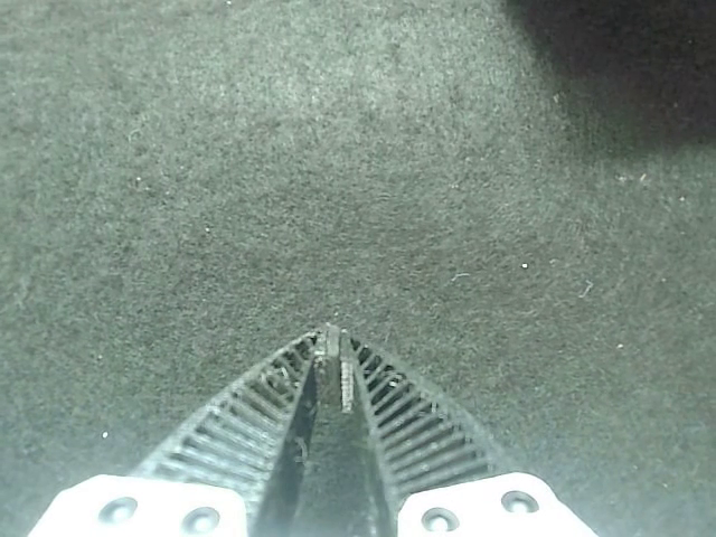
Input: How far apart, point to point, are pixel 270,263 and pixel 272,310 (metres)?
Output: 0.014 m.
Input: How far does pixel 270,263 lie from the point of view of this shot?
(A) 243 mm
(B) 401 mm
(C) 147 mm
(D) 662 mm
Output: C
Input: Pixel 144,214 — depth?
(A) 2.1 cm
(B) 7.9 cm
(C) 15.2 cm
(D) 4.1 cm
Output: C
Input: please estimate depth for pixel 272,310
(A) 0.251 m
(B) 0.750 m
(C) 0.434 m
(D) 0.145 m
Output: D
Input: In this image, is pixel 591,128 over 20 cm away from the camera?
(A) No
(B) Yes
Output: A
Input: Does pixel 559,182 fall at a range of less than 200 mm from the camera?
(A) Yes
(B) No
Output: A
